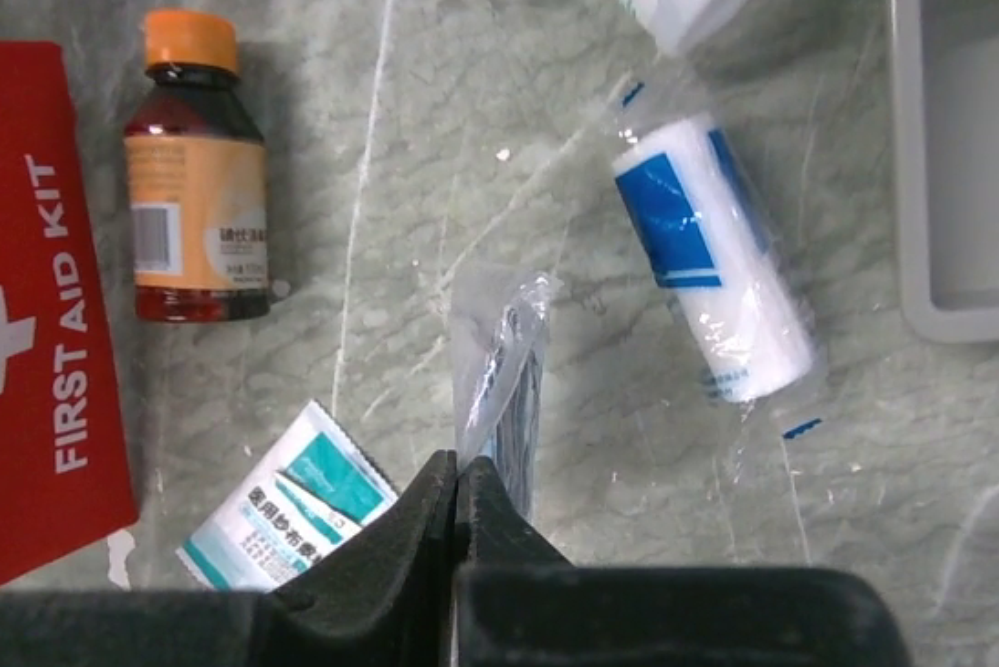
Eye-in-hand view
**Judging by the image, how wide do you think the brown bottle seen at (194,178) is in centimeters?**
Side to side, the width of the brown bottle seen at (194,178) is about 4.4 cm.

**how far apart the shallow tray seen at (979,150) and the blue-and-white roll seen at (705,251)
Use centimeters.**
The Euclidean distance from the shallow tray seen at (979,150) to the blue-and-white roll seen at (705,251) measures 8.3 cm.

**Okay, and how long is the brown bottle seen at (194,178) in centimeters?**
Based on the photo, the length of the brown bottle seen at (194,178) is estimated at 9.9 cm.

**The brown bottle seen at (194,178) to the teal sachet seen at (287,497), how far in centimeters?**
Measured point to point, the brown bottle seen at (194,178) and the teal sachet seen at (287,497) are 12.6 cm apart.

